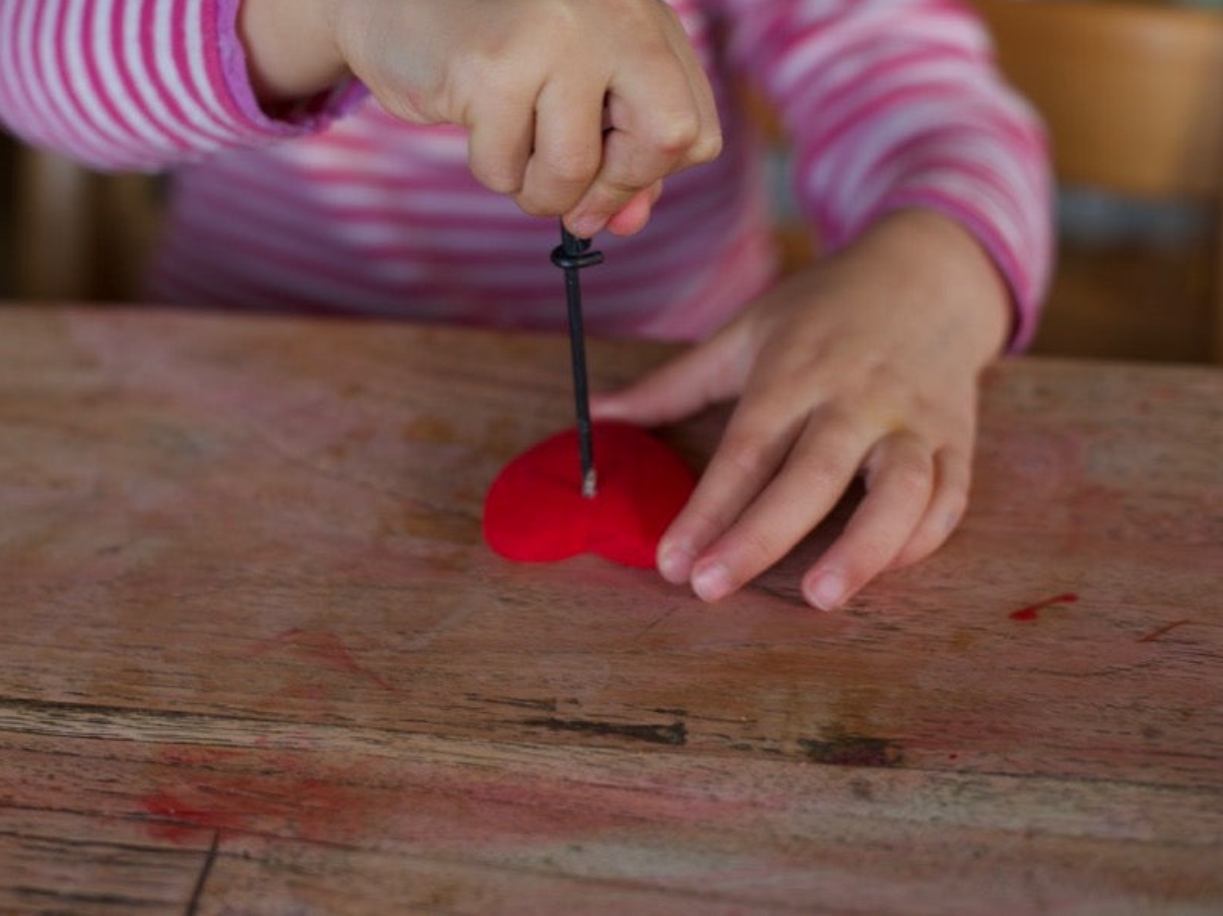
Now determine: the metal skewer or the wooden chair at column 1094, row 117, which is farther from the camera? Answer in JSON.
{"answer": "wooden chair"}
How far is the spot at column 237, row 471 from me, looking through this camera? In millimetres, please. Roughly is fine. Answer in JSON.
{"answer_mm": 550}
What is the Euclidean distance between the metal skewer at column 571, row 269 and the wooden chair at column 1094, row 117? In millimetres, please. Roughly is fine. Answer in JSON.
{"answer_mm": 344}
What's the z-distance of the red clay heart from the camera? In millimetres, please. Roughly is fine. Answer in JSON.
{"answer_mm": 515}
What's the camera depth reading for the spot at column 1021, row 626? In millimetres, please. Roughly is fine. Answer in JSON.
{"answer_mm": 491}
